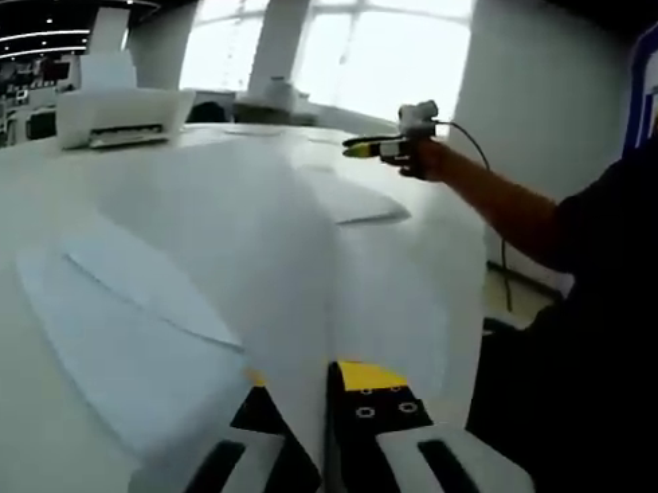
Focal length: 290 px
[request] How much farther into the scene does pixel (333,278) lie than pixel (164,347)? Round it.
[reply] Approximately 12 centimeters.
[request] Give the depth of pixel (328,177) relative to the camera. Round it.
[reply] Approximately 62 centimeters.
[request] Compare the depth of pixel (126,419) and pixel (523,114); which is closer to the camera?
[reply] Pixel (126,419).
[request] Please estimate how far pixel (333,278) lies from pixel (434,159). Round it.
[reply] Approximately 35 centimeters.
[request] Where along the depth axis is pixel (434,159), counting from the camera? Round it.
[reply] Approximately 49 centimeters.
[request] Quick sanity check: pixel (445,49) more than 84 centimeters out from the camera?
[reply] Yes.
